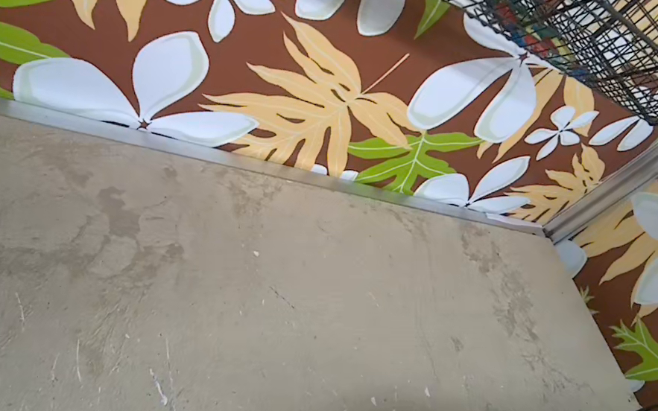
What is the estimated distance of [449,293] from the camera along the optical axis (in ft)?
2.018

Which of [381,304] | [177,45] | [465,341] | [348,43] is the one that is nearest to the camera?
[177,45]

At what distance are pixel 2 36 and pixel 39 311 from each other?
215 millimetres

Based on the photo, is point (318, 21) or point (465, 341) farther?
point (465, 341)

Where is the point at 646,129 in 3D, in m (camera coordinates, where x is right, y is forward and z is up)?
(0.463, 0.745, 0.104)

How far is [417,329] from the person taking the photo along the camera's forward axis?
1.789 feet

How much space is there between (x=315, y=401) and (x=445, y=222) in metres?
0.353

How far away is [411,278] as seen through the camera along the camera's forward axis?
0.590m

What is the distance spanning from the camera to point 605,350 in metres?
0.754

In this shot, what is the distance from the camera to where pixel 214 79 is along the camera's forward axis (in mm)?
482

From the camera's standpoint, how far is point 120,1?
0.399 m

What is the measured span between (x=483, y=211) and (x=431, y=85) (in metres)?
0.319

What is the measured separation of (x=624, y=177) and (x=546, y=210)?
124 mm

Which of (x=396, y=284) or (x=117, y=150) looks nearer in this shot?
(x=117, y=150)

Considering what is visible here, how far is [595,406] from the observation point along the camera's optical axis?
0.655 metres

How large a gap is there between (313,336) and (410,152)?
0.284 metres

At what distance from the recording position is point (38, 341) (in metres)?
0.328

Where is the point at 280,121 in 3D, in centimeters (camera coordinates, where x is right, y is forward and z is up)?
(-5.4, 55.0, 8.7)

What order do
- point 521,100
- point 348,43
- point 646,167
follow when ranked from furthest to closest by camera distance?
point 646,167, point 521,100, point 348,43

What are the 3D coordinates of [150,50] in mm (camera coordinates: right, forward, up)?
(-159, 440, 129)

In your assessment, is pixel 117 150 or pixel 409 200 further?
pixel 409 200

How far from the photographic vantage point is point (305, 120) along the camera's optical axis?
0.557 metres

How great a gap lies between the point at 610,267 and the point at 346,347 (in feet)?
1.911
